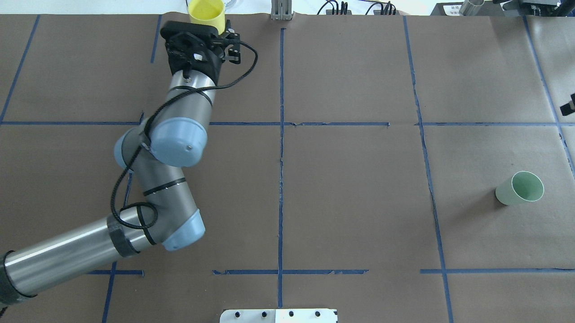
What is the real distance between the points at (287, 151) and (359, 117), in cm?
23.2
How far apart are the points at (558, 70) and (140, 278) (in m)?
1.33
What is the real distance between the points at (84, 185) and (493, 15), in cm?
135.8
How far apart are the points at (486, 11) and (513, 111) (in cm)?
40.7
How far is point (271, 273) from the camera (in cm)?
75.7
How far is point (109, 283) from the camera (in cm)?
74.1
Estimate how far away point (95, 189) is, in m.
0.82
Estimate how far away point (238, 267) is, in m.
0.76
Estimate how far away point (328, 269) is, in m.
0.76
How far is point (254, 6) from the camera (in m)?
1.20
